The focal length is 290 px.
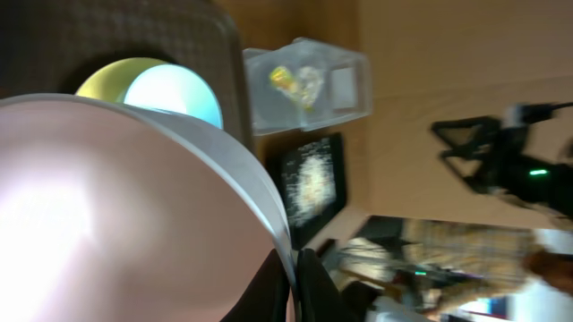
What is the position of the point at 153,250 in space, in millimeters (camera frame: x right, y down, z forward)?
(-61, 41, 131)

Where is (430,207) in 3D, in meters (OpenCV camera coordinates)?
(0.465, 0.153, 0.952)

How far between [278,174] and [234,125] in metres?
0.14

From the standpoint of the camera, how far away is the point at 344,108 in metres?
0.69

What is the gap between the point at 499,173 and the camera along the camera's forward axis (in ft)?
1.26

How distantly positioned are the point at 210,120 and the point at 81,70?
136mm

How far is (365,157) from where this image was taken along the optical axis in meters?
0.98

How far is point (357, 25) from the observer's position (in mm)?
908

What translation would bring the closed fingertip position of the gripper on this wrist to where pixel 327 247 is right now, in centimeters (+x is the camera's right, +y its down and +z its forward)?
(9.7, 18.0, 62.9)

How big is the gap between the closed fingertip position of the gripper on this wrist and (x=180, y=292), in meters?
0.07

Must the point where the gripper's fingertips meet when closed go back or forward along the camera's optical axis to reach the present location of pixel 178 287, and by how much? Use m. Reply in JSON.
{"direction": "forward", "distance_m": 0.037}

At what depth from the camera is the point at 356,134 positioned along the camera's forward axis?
0.90 meters

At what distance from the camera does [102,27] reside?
11.25 inches

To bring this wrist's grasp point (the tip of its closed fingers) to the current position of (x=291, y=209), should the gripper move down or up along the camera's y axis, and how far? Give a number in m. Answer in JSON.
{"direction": "down", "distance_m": 0.062}

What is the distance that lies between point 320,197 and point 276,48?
341mm

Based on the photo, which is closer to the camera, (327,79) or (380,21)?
(327,79)

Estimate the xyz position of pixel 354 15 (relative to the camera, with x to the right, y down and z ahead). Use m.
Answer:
(0.204, -0.451, 0.892)

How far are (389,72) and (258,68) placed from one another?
58.2 centimetres

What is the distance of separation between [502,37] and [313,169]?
1.982ft

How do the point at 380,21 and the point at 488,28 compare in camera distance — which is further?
the point at 380,21

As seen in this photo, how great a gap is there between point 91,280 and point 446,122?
17.11 inches

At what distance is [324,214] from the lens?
68.9 centimetres

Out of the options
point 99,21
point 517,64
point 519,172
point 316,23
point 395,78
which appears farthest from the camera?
point 395,78

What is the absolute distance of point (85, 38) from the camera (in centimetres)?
27.3

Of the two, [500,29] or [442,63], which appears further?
[442,63]

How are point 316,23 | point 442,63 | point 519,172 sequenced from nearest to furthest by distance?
point 519,172, point 316,23, point 442,63

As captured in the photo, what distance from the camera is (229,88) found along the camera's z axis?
43.7 centimetres
